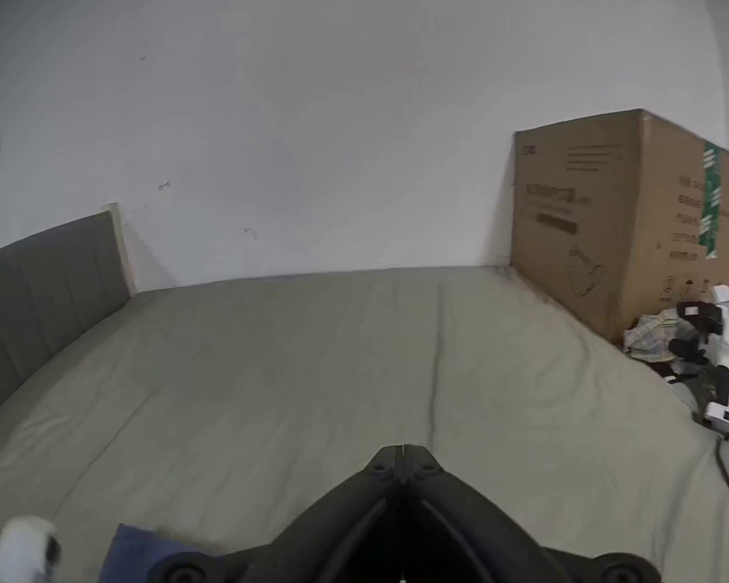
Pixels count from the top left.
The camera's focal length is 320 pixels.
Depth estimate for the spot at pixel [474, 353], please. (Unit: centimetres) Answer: I'd estimate 54.0 centimetres.
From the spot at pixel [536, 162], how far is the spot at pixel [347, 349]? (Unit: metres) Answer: Roughly 0.786 metres.
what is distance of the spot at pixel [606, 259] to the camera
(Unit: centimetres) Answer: Approximately 54.4 centimetres.
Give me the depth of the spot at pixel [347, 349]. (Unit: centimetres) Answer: I'd say 58.7 centimetres.
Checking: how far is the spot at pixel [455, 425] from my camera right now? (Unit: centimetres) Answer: The camera is 37.7 centimetres from the spot at pixel [455, 425].
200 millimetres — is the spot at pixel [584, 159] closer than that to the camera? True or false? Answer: False
